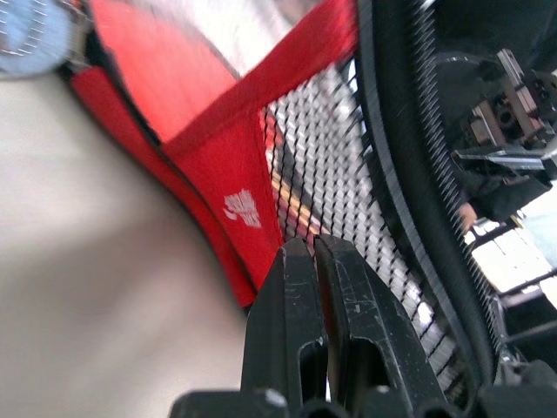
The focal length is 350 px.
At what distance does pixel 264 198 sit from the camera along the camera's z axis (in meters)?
0.141

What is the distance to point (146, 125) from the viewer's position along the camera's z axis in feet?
0.562

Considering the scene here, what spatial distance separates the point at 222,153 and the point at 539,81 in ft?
0.769

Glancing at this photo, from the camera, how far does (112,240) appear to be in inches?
5.93

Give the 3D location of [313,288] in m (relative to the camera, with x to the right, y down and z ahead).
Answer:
(0.008, 0.015, 0.071)

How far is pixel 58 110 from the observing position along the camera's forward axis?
6.56 inches

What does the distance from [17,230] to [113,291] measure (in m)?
0.041

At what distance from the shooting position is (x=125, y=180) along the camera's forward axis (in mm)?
173

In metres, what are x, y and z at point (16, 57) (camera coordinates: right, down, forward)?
(-0.122, -0.075, 0.160)

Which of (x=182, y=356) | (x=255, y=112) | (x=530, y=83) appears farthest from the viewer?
(x=530, y=83)

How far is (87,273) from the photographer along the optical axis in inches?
5.32

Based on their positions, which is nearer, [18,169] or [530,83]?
[18,169]

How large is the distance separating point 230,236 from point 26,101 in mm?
113

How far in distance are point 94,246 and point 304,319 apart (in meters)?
0.114

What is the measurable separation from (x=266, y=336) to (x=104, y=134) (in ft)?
0.521

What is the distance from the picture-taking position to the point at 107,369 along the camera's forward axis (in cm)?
12.2

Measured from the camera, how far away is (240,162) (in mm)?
133

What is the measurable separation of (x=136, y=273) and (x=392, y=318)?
0.388 feet

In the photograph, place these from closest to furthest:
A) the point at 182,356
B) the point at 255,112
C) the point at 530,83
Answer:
the point at 255,112 → the point at 182,356 → the point at 530,83

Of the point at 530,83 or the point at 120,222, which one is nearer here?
the point at 120,222

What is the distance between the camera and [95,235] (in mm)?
146

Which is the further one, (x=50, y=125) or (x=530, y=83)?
(x=530, y=83)

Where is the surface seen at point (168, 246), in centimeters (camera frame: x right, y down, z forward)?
(-5.2, 1.6, 16.9)
